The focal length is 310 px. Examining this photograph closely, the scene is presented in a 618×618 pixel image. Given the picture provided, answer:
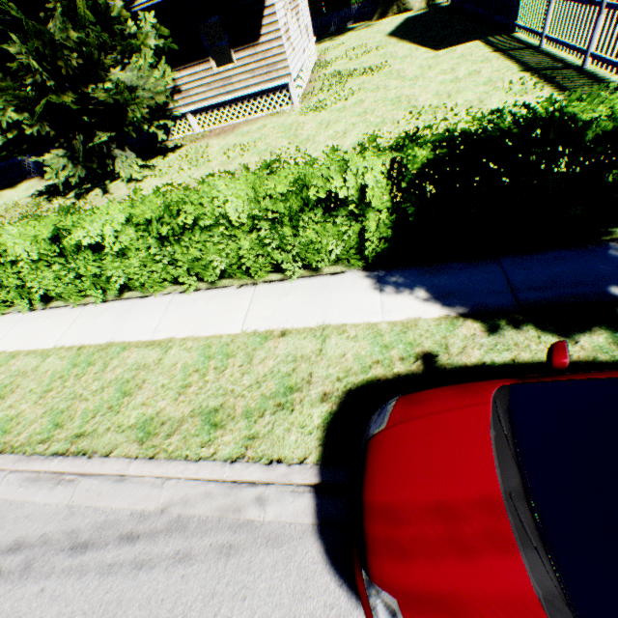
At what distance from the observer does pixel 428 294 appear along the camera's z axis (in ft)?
14.9

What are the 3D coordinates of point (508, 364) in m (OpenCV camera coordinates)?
(2.30, 0.64, 3.56)

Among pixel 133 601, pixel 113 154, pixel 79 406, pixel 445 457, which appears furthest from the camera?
pixel 113 154

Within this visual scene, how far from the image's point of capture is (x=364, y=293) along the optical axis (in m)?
4.90

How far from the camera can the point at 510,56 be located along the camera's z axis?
1109 cm

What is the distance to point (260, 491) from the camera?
3428mm

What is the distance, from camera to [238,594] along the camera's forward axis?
287 cm

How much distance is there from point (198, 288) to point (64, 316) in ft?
10.4

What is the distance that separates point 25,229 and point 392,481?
7815 millimetres

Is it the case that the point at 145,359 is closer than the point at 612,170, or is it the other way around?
the point at 612,170

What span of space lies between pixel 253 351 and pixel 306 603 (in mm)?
2873

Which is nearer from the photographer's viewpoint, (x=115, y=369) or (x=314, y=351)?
(x=314, y=351)

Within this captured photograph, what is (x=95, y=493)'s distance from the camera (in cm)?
388

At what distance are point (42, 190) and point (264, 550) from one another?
1869 cm

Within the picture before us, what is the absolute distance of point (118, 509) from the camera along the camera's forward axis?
3680 mm

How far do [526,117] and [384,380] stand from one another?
3964 mm

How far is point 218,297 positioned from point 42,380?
3346 mm

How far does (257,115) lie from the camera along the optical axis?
14.1 m

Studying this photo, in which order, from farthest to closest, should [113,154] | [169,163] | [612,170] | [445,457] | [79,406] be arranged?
[169,163] → [113,154] → [79,406] → [612,170] → [445,457]

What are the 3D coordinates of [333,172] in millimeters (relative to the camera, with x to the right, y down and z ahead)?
(361, -2005, 4535)

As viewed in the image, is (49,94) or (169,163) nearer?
(49,94)

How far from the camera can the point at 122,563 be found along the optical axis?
3281 mm

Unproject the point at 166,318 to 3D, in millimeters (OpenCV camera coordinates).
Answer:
(-2640, 170, 5727)
